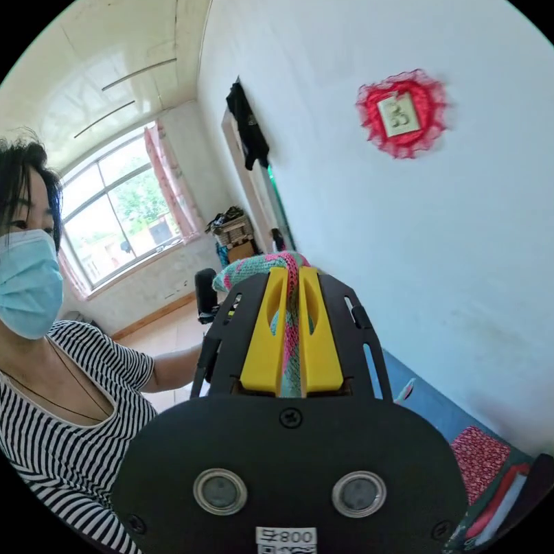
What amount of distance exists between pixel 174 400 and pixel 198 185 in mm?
3496

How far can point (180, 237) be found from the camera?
140.02 inches

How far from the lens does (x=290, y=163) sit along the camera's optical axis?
1.128 m

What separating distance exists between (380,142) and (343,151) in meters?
0.210

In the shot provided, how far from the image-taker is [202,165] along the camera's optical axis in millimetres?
3131

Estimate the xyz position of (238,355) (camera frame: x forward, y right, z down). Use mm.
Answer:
(69, -15, 30)

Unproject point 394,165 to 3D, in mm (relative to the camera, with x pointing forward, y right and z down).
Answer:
(523, 404, -387)

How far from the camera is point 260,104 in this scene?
1.037 metres

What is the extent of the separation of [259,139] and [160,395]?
3104 mm

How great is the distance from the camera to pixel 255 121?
1.202 m

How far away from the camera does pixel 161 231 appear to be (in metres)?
3.469

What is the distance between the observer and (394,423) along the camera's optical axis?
0.040m

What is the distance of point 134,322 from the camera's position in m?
3.647

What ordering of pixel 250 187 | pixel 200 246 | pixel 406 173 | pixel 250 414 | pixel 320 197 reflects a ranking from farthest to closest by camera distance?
pixel 200 246 → pixel 250 187 → pixel 320 197 → pixel 406 173 → pixel 250 414

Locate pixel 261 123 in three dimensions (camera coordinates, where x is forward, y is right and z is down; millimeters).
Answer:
(1175, -141, -1143)

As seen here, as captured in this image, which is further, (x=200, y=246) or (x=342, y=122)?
(x=200, y=246)

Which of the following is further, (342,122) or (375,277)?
(375,277)

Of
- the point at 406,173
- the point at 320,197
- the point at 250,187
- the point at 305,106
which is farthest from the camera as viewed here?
the point at 250,187

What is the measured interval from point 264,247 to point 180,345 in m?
2.082

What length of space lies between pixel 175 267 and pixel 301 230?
3.144 metres

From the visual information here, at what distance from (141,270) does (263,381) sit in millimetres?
4325

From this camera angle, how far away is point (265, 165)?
1.410m

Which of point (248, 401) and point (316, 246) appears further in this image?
point (316, 246)
